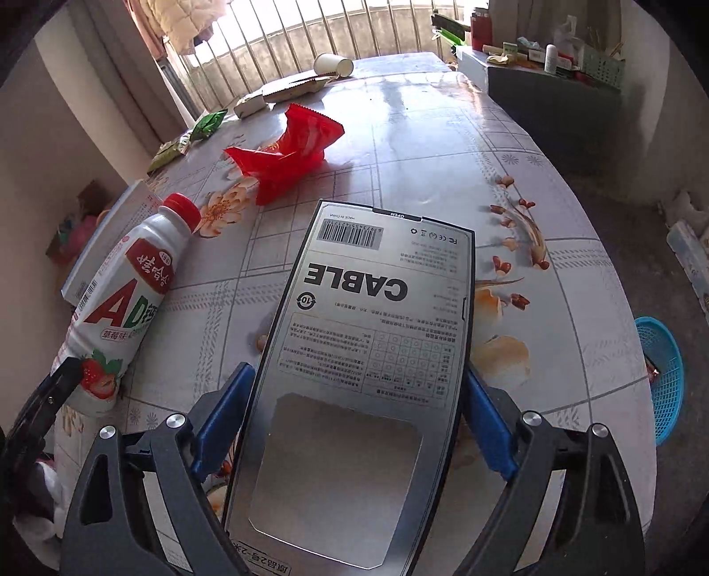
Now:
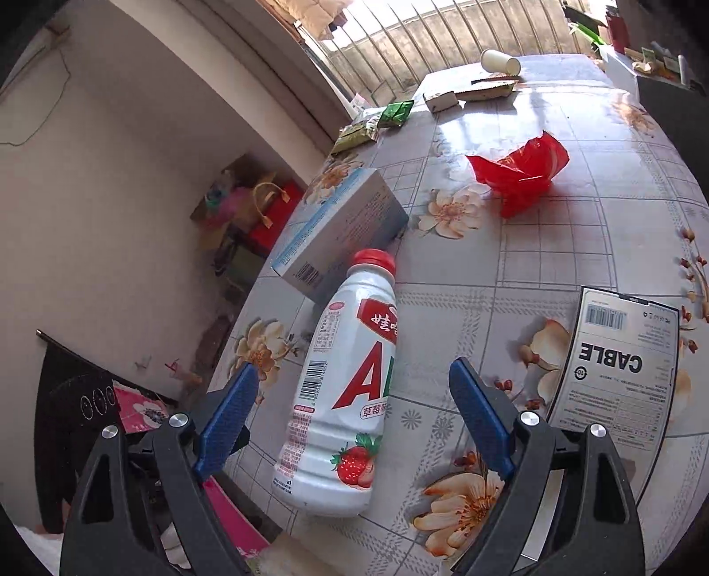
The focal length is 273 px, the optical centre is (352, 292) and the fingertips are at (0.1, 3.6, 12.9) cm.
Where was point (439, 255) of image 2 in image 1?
[195, 256]
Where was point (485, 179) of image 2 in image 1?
[247, 170]
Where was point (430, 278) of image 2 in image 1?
[181, 281]
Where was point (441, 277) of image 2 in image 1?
[191, 278]
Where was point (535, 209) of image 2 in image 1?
[296, 190]
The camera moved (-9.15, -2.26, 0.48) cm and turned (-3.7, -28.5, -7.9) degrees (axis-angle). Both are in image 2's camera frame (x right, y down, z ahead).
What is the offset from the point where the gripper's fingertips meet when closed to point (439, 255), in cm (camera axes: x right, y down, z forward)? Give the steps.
In image 1: (195, 256)
Lens distortion: too large to triangulate
Depth ≈ 23.5 cm
Right of the camera ≈ 7.9 cm
Down from the camera ≈ -3.3 cm
From the fingertips = (right, down, depth) − fingertips = (7.9, -3.3, 23.5) − (0.1, 3.6, 12.9) = (7.8, -6.9, 10.6) cm
If I closed now, would that point be between the fingertips? no
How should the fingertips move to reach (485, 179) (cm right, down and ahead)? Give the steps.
In image 1: (247, 170)
Lens distortion: too large to triangulate
Depth ≈ 21.7 cm
Right of the camera ≈ 12.4 cm
Down from the camera ≈ -10.6 cm
From the fingertips = (right, down, depth) − fingertips = (12.4, -10.6, 21.7) − (0.1, 3.6, 12.9) = (12.3, -14.2, 8.8) cm
If I closed now, would that point be between the fingertips? no
